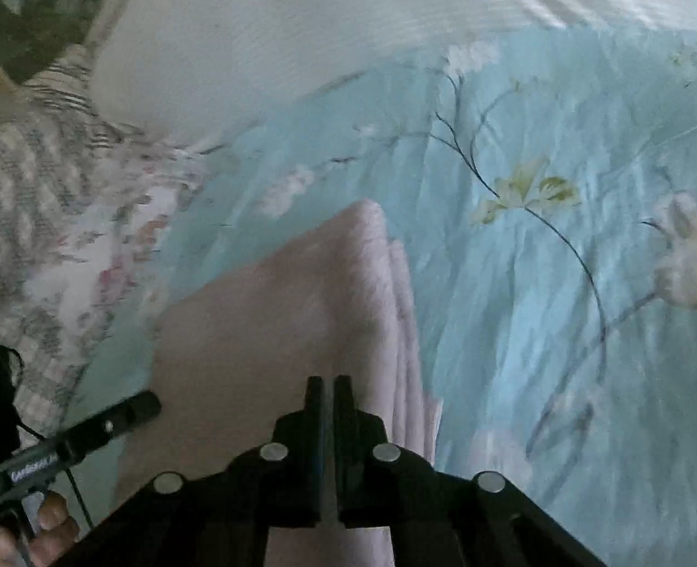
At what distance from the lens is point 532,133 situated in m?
0.195

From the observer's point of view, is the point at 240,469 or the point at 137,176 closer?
the point at 240,469

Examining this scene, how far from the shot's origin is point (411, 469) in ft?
0.233

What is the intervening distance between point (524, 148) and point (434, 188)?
7.1cm

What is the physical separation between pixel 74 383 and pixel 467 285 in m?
0.613

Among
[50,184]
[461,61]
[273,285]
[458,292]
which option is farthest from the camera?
[50,184]

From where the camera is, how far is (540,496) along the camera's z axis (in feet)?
0.326

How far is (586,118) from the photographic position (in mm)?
174

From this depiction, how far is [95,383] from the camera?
1.242ft

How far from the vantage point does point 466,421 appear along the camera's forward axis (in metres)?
0.136

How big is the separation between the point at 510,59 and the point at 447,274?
8.91 inches

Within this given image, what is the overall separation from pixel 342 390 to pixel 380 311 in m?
0.054

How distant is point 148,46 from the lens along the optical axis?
0.372m

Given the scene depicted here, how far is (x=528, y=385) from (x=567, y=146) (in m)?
0.155

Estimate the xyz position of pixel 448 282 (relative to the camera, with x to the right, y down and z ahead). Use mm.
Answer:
(55, -1, 181)

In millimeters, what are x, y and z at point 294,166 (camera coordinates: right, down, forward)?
(-55, -123, 338)

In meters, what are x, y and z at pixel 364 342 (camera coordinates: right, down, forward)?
(0.007, 0.026, 0.148)

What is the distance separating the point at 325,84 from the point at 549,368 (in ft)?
1.358

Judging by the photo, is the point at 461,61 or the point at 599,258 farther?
the point at 461,61

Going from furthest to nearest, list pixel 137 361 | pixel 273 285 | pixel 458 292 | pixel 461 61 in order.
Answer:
pixel 137 361 → pixel 461 61 → pixel 273 285 → pixel 458 292

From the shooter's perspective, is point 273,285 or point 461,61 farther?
point 461,61

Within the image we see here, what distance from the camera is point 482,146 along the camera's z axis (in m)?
0.213

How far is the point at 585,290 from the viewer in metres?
0.137
